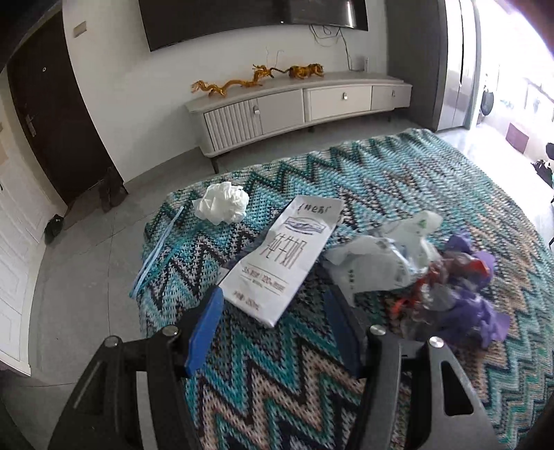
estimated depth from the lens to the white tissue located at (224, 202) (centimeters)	21
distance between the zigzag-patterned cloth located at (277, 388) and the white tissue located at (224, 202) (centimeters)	18
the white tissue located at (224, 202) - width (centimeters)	6
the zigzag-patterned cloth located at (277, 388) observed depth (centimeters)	12
